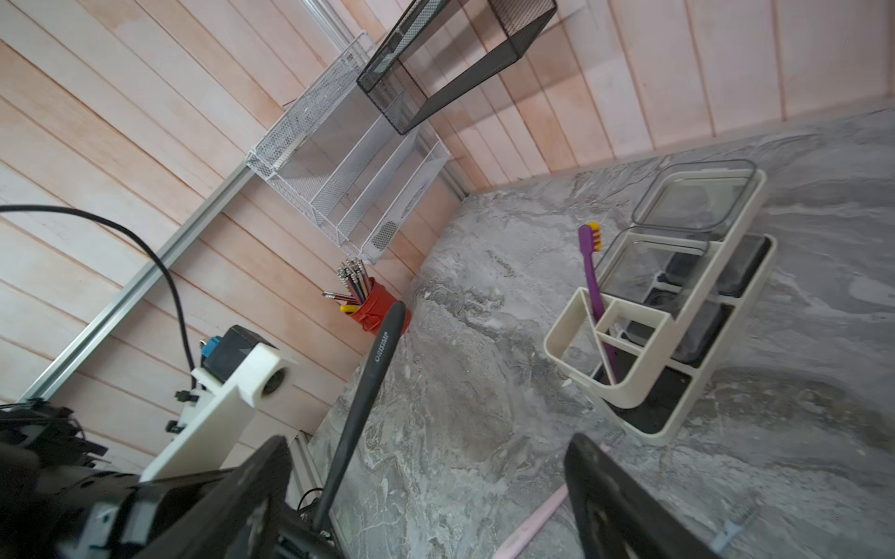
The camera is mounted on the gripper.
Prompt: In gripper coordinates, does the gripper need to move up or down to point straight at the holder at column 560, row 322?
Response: In the end effector's frame, pointing straight at the holder at column 560, row 322 requires the gripper to move down.

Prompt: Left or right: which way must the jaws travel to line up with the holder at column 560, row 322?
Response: Should be right.

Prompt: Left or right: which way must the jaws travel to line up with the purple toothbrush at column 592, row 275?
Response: Should be right.

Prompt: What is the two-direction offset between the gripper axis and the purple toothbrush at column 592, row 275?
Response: Move the gripper 14.7 cm right and 3.9 cm down.

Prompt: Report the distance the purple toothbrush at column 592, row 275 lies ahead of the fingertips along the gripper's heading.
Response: 19.4 cm forward.

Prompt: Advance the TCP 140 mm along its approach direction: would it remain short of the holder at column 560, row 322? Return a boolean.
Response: true

